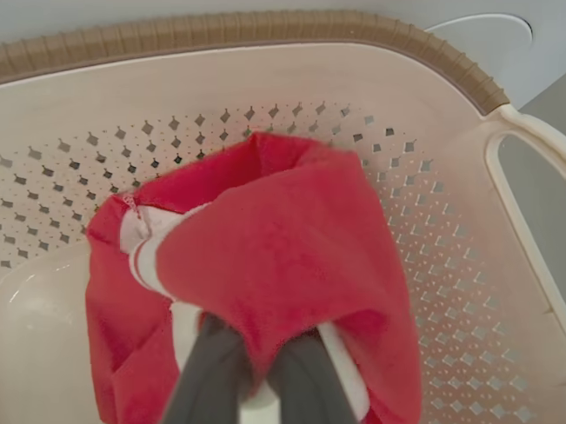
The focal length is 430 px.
Tell me if the basket seen at (150, 36) is beyond 0.2 m from the camera. Return a boolean. false
Tell me if the spot at pixel (481, 187) is beyond 0.1 m from the camera. Return a boolean. true
Tell me if the spot at pixel (78, 66) is beyond 0.3 m from the camera. Return a boolean. false
Tell me if the spot at pixel (149, 191) is beyond 0.087 m from the camera. Return a boolean. true
Tell me if the spot at pixel (564, 97) is beyond 0.2 m from the camera. Return a boolean. true
Tell me if the spot at pixel (467, 171) is beyond 0.36 m from the camera. Return a boolean. false
